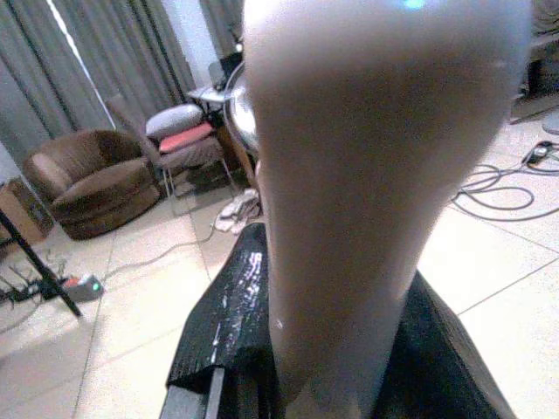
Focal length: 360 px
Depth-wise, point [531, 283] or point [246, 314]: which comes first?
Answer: point [246, 314]
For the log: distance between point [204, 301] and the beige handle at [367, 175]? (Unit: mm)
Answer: 50
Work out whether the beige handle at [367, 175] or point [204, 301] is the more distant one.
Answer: point [204, 301]
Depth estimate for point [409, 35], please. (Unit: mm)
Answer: 43
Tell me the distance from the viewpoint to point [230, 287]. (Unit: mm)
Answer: 64
